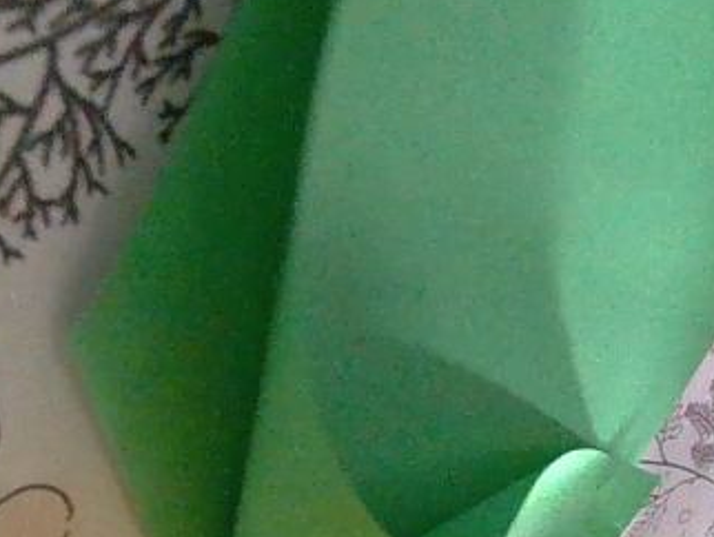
**Distance of the point at (349, 56) from the lens?**
0.063 meters

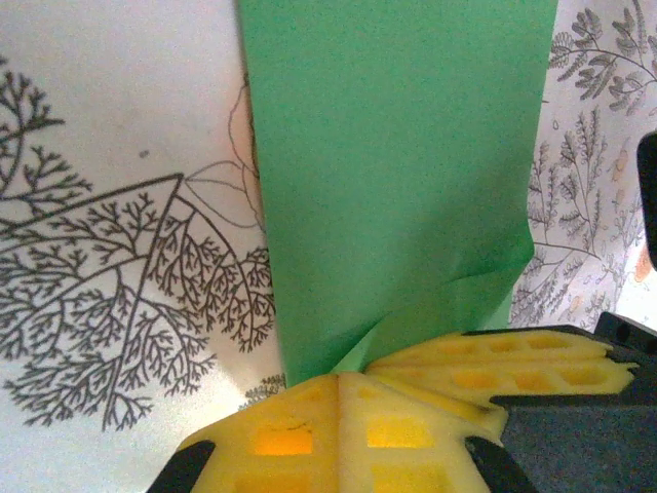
**Distance of the point at (426, 220) from the lens?**
0.107 meters

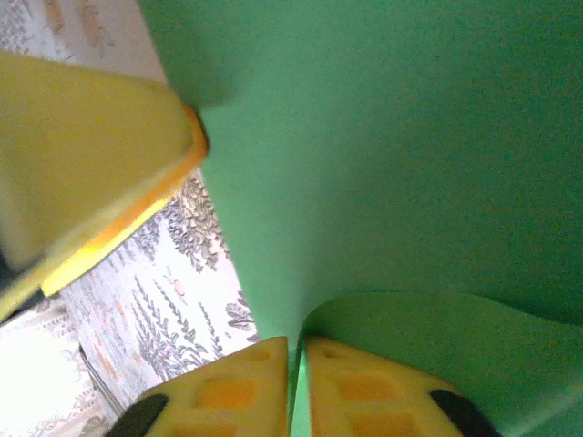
**Distance of the point at (248, 188) from the lens?**
0.090 meters

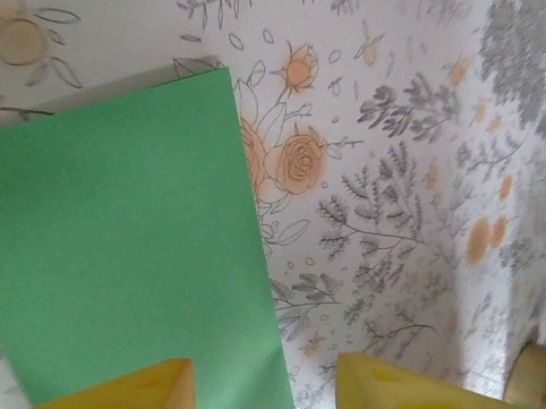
**Distance of the point at (201, 393) from the lens?**
0.179 meters

